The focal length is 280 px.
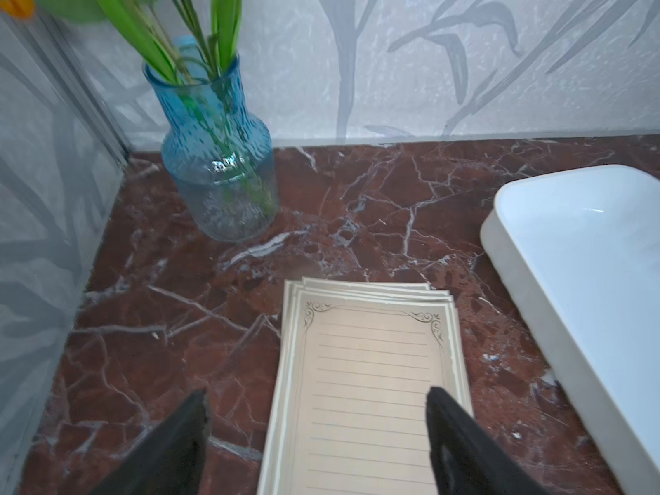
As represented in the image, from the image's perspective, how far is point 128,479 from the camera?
59 millimetres

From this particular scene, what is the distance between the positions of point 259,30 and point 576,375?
1.702ft

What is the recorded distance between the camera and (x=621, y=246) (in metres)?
0.41

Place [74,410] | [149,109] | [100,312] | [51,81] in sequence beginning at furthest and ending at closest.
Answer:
1. [149,109]
2. [51,81]
3. [100,312]
4. [74,410]

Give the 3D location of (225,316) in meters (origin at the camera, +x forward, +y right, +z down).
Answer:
(0.326, -0.125, 0.078)

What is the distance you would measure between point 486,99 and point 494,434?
1.580 feet

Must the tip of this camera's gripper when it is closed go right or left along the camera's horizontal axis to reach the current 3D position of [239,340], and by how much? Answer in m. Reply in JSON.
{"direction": "left", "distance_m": 0.100}

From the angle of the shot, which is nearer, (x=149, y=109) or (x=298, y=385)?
(x=298, y=385)

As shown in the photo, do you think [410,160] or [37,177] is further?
[410,160]

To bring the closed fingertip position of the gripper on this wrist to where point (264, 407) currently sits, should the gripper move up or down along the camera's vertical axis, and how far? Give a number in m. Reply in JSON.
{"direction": "down", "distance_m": 0.105}

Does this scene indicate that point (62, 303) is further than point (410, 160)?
No

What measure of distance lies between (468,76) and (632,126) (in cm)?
39.7

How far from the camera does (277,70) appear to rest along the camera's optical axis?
0.41 m

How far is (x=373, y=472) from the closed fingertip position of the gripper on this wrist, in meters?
0.23

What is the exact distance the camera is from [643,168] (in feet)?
1.67

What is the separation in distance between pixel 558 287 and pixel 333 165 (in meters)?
0.35

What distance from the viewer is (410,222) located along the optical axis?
41.3 cm

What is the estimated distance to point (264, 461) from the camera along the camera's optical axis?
0.851 feet

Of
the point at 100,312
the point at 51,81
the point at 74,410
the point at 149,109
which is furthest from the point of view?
the point at 149,109

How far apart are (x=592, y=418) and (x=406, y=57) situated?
46.7 centimetres

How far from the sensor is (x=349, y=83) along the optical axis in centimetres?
44.1

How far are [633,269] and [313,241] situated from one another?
43.4 cm

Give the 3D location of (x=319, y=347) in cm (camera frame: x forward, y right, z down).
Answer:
(31.6, -1.3, 10.6)

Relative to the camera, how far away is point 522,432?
29.5 centimetres

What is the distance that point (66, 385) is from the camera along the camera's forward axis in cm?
27.8

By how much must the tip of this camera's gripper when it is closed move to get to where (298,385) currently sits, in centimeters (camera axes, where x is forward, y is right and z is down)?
(19.9, -2.9, 8.8)

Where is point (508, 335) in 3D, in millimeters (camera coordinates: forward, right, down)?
(344, 213, 99)
